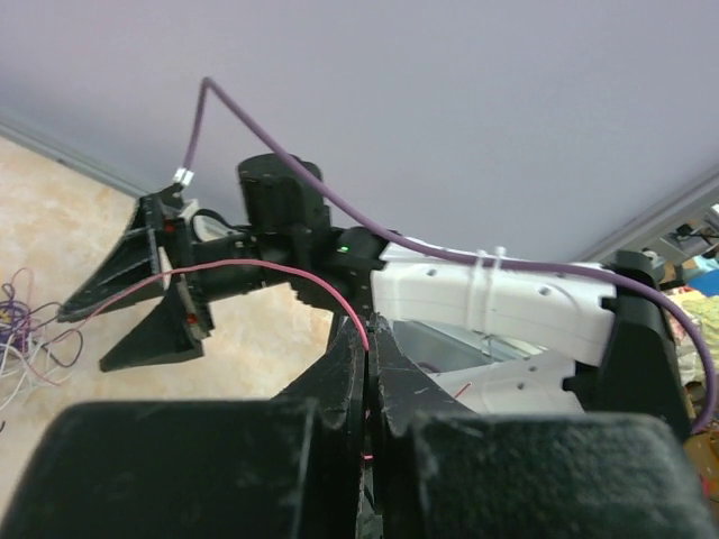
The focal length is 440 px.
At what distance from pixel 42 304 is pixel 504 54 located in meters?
0.593

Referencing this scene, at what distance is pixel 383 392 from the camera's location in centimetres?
8.1

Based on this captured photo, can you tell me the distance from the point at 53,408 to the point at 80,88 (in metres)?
0.417

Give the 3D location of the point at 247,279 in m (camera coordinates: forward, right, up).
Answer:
(0.400, -0.107, -0.008)

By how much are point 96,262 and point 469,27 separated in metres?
0.523

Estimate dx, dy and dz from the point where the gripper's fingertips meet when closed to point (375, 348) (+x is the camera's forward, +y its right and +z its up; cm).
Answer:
(-4.0, 0.2, 0.0)

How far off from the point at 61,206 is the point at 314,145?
33.8cm

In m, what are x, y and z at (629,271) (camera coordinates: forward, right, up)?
(0.314, 0.191, -0.001)

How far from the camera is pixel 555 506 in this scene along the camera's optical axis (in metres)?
0.029

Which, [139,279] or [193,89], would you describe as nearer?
[139,279]

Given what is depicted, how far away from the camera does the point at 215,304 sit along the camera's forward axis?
23.66 inches

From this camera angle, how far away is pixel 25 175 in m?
0.560

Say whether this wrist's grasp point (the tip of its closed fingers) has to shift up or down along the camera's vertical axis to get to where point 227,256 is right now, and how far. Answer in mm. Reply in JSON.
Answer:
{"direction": "up", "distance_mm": 31}

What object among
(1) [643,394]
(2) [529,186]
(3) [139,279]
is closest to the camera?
(1) [643,394]

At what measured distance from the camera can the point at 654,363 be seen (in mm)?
276

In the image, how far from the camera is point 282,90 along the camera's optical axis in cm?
55.6

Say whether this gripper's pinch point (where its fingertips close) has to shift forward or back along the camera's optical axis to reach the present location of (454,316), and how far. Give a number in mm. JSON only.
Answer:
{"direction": "forward", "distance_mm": 202}

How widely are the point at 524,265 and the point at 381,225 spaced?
0.388 metres

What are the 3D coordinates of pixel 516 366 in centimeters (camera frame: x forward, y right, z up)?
(39.6, 13.6, -8.7)

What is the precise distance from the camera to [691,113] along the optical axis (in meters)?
0.516

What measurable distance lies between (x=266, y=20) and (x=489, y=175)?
0.344 m

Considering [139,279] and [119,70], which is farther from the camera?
[119,70]

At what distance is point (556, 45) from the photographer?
0.477 metres

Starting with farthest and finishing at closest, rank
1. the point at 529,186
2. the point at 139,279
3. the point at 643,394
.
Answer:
1. the point at 529,186
2. the point at 139,279
3. the point at 643,394

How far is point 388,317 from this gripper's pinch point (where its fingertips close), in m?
0.222

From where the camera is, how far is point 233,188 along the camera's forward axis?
678 millimetres

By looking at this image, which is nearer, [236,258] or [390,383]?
[390,383]
